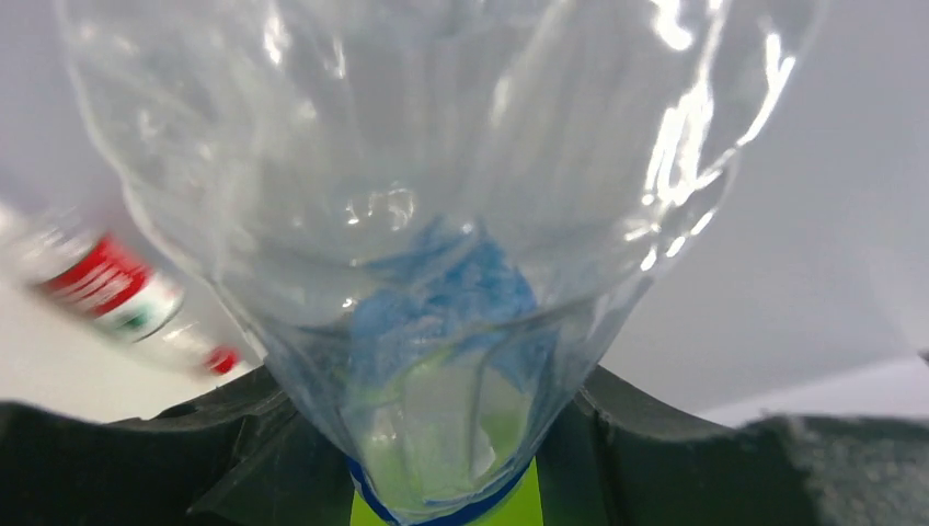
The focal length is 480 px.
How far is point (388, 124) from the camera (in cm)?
17.7
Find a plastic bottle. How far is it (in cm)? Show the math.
Pixel: (66, 256)
Endpoints: (92, 322), (136, 257)
Span in pixels = sqrt((136 - 92)^2 + (322 - 257)^2) = 78 px
Physical span: about 6.6 cm
Depth = focal length * physical span / span in pixels = 480 * 6.6 / 78 = 40.6 cm
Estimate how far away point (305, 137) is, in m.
0.178
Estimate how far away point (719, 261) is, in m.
0.560
